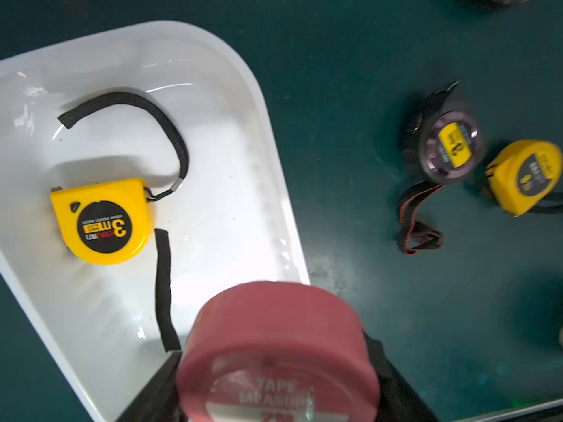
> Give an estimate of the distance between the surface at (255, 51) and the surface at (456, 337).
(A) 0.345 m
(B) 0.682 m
A
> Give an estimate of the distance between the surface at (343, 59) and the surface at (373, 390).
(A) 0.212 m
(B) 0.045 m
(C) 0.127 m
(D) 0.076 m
A
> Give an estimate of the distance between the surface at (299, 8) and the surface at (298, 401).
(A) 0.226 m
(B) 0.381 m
A
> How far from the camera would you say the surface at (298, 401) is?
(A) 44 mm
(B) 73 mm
B
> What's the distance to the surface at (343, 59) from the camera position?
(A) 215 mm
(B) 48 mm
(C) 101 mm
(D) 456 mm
A
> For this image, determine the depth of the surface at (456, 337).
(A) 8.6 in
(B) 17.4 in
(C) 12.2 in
C
